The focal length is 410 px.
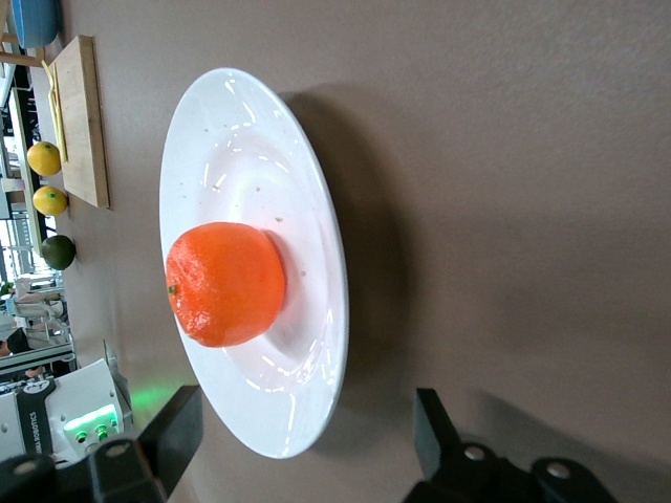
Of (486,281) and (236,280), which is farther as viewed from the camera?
(236,280)

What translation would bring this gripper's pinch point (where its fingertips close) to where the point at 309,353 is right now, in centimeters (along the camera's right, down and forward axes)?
(-0.5, -0.3, 6.6)

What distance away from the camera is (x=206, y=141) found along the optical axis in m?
0.27

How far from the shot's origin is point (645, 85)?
0.11m

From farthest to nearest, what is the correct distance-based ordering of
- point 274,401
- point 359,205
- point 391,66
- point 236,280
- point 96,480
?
point 274,401
point 236,280
point 359,205
point 391,66
point 96,480

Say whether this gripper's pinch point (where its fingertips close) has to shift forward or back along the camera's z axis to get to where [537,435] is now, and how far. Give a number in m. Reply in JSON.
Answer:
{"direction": "back", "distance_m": 0.019}

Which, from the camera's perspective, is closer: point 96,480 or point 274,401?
point 96,480

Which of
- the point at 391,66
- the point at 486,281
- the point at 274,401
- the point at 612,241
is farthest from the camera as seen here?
the point at 274,401

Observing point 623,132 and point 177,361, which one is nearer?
point 623,132

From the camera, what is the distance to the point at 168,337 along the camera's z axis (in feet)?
1.56

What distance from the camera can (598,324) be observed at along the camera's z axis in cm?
12.5

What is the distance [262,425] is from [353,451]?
6.0 cm

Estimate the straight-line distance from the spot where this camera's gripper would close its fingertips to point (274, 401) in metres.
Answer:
0.10

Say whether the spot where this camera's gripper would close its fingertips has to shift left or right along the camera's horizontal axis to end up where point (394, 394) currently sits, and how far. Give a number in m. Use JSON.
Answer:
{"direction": "right", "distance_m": 0.038}

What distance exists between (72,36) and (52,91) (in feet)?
0.50

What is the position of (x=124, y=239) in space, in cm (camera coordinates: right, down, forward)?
(-30.3, -1.9, 57.2)

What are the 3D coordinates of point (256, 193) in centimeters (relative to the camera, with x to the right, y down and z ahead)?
(-5.3, -3.9, 26.4)

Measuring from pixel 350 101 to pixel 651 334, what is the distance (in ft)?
0.49

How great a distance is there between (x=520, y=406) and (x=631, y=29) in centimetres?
12.4

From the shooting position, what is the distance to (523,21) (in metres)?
0.13

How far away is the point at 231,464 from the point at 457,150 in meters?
0.35

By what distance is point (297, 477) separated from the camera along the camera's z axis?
0.928 feet

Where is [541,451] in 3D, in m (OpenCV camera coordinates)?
(0.073, 0.071, 0.144)

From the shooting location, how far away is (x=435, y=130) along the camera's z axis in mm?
160

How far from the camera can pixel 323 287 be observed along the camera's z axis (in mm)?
220

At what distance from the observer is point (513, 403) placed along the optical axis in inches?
5.93

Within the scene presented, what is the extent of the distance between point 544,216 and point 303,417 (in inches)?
6.07
